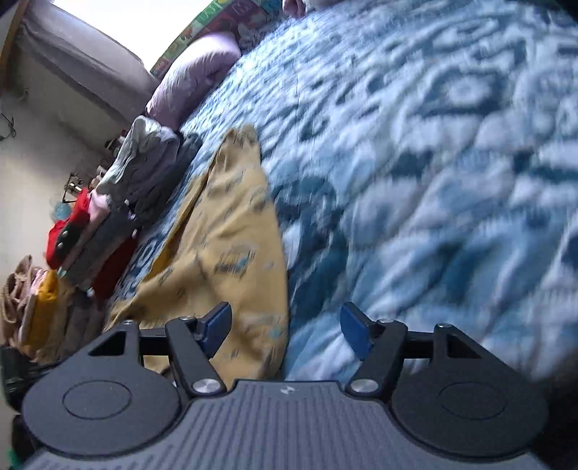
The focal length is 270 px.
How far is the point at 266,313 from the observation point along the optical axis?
0.175 meters

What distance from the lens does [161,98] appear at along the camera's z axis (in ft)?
3.833

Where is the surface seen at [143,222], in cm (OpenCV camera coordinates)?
(-31.9, -5.1, 54.3)

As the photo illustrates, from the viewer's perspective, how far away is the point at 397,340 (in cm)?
7.7

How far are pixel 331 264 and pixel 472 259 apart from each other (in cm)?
8.9

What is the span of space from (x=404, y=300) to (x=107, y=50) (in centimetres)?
219.4

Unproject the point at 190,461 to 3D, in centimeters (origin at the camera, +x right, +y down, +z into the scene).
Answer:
(-1.7, 3.8, 3.4)

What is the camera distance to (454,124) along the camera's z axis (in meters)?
0.143

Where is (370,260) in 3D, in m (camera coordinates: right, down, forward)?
(0.050, 0.009, 0.153)

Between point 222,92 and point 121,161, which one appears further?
point 222,92

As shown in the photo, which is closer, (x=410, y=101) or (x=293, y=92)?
(x=410, y=101)

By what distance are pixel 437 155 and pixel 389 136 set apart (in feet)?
0.157

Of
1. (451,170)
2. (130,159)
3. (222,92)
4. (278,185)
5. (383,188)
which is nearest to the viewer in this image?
(451,170)

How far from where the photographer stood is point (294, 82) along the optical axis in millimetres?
388

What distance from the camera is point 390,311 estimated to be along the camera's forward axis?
131mm

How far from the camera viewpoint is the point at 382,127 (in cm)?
19.1

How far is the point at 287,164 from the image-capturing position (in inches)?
10.47

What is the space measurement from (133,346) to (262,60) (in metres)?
0.934

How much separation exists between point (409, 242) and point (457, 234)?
0.093 ft

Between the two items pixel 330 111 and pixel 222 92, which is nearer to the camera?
pixel 330 111

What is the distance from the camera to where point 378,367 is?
6.4 centimetres

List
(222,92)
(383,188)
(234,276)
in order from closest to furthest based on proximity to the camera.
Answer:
(383,188), (234,276), (222,92)

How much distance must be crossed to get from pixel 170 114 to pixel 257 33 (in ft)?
2.477
